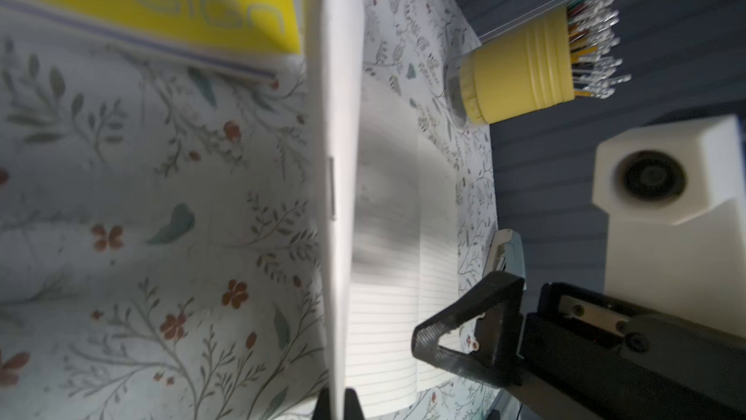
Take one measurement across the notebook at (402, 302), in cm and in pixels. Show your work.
True size ~ 32.1 cm
Endpoints: (395, 410), (415, 110)
Size in pixels = sqrt((415 - 395)**2 + (410 - 110)**2) = 301 px
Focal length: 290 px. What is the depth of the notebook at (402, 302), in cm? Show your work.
Depth = focal length * true size / size in pixels = 290 * 32.1 / 301 = 30.9 cm
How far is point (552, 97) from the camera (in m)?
0.398
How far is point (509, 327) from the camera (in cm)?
16.1
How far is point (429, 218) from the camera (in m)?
0.381
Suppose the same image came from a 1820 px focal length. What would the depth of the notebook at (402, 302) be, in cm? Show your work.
Depth = focal length * true size / size in pixels = 1820 * 32.1 / 301 = 194.1 cm
